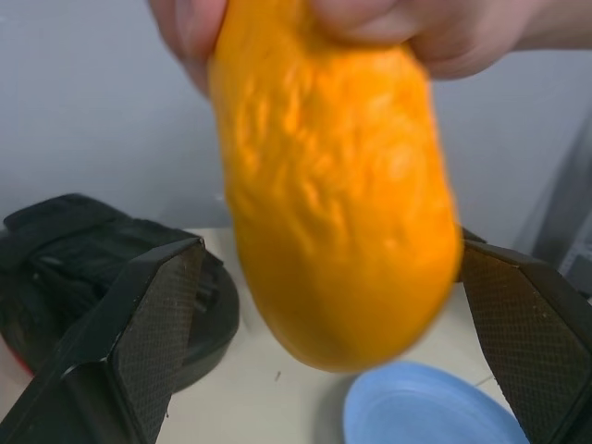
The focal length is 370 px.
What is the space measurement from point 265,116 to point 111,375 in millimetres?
53

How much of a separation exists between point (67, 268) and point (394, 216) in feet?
0.983

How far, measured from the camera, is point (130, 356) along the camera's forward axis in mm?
61

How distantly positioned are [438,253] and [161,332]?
0.059 m

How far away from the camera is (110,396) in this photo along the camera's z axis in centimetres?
5.8

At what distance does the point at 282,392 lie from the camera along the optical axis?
0.331 m

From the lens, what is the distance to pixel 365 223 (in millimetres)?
67

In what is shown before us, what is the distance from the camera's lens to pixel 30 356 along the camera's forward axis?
268mm

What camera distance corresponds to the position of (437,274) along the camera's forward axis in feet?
0.249

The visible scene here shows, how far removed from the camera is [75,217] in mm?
343

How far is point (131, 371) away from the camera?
6.2cm

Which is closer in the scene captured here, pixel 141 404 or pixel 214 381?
pixel 141 404

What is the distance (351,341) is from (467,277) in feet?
0.125

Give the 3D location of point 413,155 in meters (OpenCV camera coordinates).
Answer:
(0.023, -0.013, 0.071)

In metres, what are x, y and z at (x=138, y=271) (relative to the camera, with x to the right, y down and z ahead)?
(-0.032, 0.010, 0.075)

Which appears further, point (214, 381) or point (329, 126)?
point (214, 381)

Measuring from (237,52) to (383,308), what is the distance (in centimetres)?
6.3

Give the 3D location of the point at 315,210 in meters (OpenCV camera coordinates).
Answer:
(0.004, -0.002, 0.068)

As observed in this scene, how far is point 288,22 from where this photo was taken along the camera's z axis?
73 mm

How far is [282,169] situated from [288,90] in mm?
15
